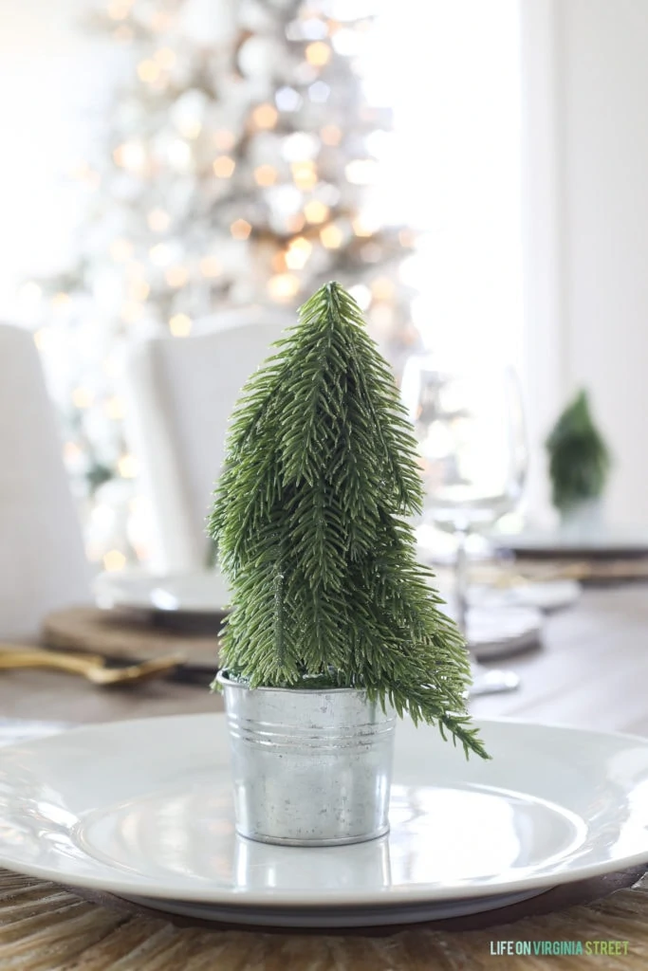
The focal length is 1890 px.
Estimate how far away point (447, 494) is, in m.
1.306
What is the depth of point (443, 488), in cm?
130.4
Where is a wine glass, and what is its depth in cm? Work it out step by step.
Location: (469, 462)
Edge pixels: (459, 369), (489, 692)
Size in pixels = sqrt((489 - 459)^2 + (692 - 369)^2) = 324 px
Actual size: about 22.4 cm
Depth = focal length * actual size / size in pixels = 1890 * 22.4 / 324 = 130.7 cm
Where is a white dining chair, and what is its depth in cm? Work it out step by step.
Location: (191, 421)
Edge pixels: (152, 569), (217, 315)
Size in pixels = sqrt((217 - 152)^2 + (569 - 315)^2) = 262 px
Actual size: about 30.8 cm
Depth = focal length * actual size / size in pixels = 1890 * 30.8 / 262 = 222.2 cm
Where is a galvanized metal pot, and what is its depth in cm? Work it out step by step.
Location: (308, 764)
Edge pixels: (216, 679), (388, 824)
Size in pixels = sqrt((388 - 216)^2 + (824 - 679)^2) = 225 px
Actual size: about 10.5 cm
Depth = focal length * actual size / size in pixels = 1890 * 10.5 / 225 = 88.2 cm
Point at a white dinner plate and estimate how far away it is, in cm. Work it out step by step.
Location: (163, 592)
Edge pixels: (94, 590), (229, 594)
Size in pixels = sqrt((229 - 94)^2 + (594 - 590)^2) = 135 px
Actual size: about 10.4 cm
Depth = focal length * actual size / size in pixels = 1890 * 10.4 / 135 = 145.6 cm
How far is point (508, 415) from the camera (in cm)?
129.7
